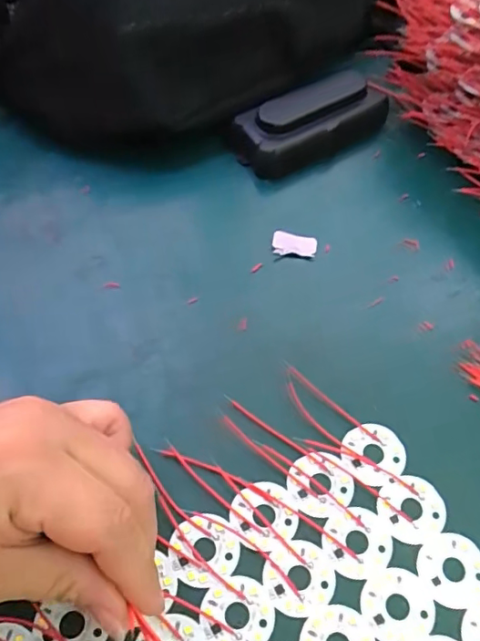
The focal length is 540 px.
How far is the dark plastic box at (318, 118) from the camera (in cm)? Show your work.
Endpoints: (237, 155), (383, 93)
Real size ≈ 10.5 cm
Apparent size = √((383 - 237)² + (155 - 93)²) = 159 px
Distance from the camera = focal length · real size / apparent size = 540 · 10.5 / 159 = 35.7 cm
